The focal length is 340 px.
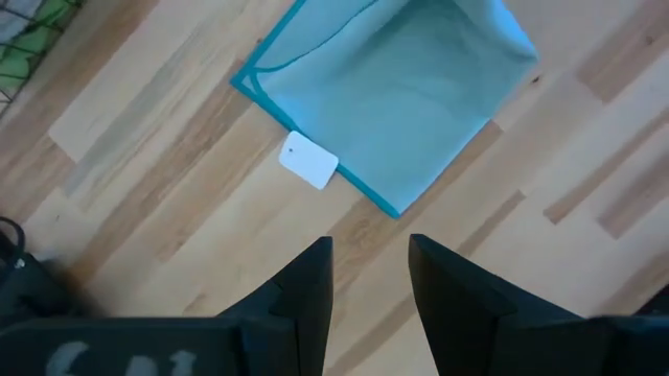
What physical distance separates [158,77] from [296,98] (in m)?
0.134

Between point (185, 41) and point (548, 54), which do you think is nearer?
point (548, 54)

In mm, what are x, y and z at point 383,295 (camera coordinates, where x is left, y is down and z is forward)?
(-41, 92, 303)

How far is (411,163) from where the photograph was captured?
29.6 centimetres

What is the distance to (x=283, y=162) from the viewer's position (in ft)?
1.005

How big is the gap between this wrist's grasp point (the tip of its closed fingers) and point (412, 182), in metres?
0.197

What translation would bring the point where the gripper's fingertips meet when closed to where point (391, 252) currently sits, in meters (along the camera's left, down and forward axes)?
(-0.038, 0.035, 0.191)

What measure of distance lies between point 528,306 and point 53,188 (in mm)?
413

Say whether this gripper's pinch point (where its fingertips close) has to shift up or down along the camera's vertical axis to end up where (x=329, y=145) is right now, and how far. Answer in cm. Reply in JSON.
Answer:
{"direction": "up", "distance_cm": 6.0}

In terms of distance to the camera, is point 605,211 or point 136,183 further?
point 136,183

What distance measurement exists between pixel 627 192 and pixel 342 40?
275mm

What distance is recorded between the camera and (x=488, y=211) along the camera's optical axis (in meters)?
0.292

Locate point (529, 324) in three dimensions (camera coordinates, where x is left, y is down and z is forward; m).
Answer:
(-0.029, 0.020, 0.052)

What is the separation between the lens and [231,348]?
0.117 ft

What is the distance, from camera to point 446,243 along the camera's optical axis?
0.296 metres

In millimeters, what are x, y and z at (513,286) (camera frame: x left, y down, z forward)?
(-36, 19, 68)

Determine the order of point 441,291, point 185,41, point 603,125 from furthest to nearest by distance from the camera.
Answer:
point 185,41, point 603,125, point 441,291

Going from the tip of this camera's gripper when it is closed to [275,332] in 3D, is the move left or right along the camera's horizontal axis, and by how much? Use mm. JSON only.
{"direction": "left", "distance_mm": 19}

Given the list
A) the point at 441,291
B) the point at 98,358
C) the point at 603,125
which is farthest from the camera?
the point at 603,125

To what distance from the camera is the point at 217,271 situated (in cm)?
31.6

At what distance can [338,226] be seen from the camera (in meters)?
0.304

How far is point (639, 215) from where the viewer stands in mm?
280

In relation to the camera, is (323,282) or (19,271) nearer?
(323,282)

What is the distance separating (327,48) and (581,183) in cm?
24.7

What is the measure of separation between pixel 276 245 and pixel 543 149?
0.247 meters

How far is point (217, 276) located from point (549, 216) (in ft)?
0.984

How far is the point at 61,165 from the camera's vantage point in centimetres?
32.7
